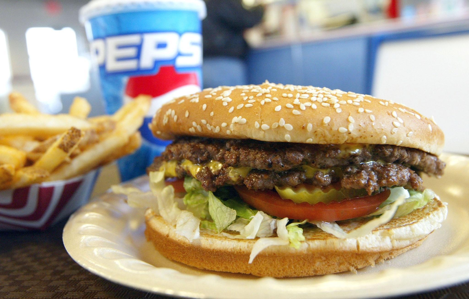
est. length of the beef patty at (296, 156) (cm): 11.7
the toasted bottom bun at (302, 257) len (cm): 11.0
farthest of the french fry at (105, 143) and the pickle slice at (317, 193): french fry
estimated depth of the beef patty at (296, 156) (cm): 18.2
